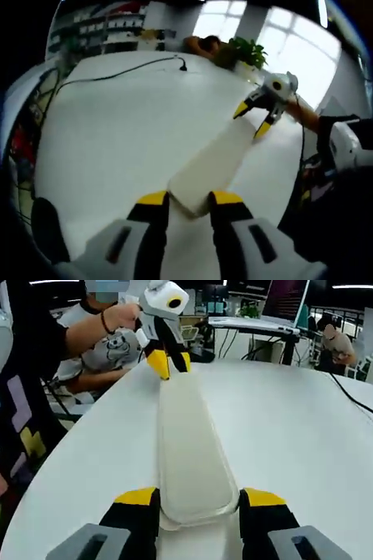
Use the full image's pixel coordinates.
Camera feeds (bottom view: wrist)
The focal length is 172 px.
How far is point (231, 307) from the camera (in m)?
3.719
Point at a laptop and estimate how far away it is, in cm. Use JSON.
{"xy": [289, 293], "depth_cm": 40.3}
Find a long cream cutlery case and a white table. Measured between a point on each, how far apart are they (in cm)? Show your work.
Long cream cutlery case: pixel (190, 450), depth ~ 14.0 cm
White table: pixel (308, 454), depth ~ 17.6 cm
Difference across the image ~ 14.2 cm
Depth difference = 17.6 - 14.0 = 3.6 cm
Straight-line distance = sqrt(difference across the image**2 + depth difference**2) = sqrt(14.2**2 + 3.6**2) = 14.6 cm
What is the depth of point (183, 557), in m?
0.089
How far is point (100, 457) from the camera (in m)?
0.165
